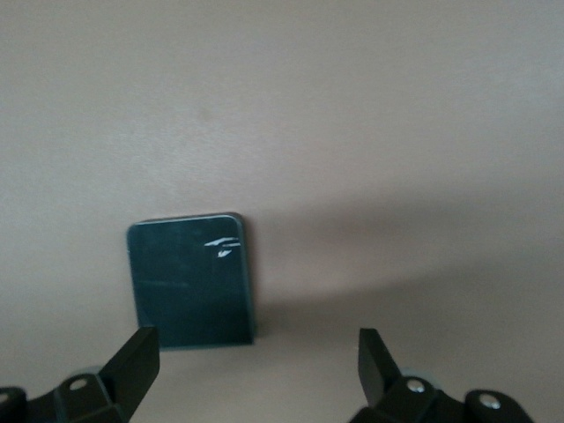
Does the spot at (110, 363) lie farther from the camera than the spot at (15, 65)?
Answer:
No.
Estimate, in the real 3D scene, the distance from the spot at (110, 363) to the spot at (118, 173). In mm, please. Just the number.
Answer:
139
The spot at (248, 202) — depth in mm? Just the number.
Answer:
221
Find the distance between the spot at (472, 148) and the camera. In mm, please. Just the number.
Answer:
214
distance camera the spot at (68, 175)
In mm, please. Just the number.
Answer:
223
Find the distance between the spot at (65, 236) and the camera. In mm, please. Just the number.
Answer:
226
Need depth of the spot at (118, 173) from the camera. In mm, please. Just the number.
Answer:
222
Find the real distance, not the image one, between the spot at (68, 175) and the spot at (15, 65). In mm, please. Just the number.
Answer:
77
